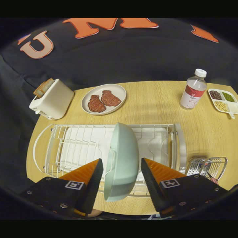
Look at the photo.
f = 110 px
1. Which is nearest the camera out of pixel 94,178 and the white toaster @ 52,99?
Pixel 94,178 is closer.
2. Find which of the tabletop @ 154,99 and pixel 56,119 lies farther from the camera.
Pixel 56,119 is the more distant one.
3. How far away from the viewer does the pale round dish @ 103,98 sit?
0.419 meters from the camera.
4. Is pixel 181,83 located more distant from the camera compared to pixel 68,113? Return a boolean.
false
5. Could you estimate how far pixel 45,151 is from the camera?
About 0.384 meters from the camera.
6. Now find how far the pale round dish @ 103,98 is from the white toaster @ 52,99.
~0.216 meters
